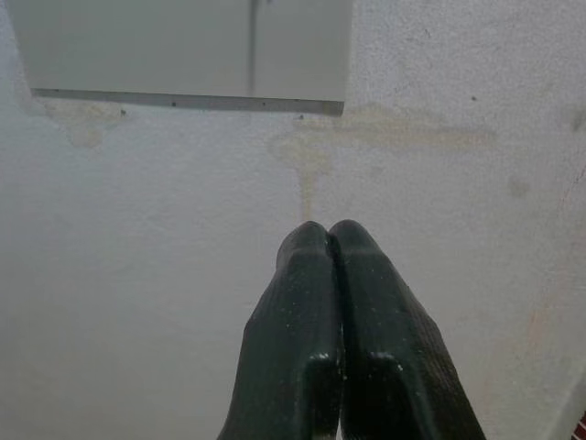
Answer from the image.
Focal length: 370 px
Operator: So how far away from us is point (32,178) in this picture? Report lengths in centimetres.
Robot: 37.9 cm.
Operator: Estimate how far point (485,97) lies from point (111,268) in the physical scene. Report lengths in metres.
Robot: 0.403 m.
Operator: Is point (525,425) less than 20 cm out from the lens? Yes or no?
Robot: No.
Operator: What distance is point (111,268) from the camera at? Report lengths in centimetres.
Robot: 41.4 cm.
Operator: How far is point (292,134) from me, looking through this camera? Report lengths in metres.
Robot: 0.311 m.
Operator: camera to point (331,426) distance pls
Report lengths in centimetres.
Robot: 6.1 cm.
